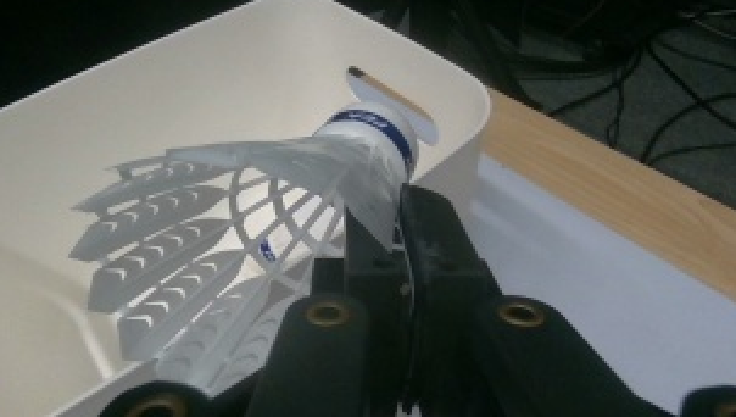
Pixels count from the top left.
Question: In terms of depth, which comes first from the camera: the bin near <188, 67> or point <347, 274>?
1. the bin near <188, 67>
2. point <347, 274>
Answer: 2

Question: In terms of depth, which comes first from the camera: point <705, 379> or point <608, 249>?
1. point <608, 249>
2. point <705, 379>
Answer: 2

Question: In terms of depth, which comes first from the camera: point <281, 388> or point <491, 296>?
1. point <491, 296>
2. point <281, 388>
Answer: 2

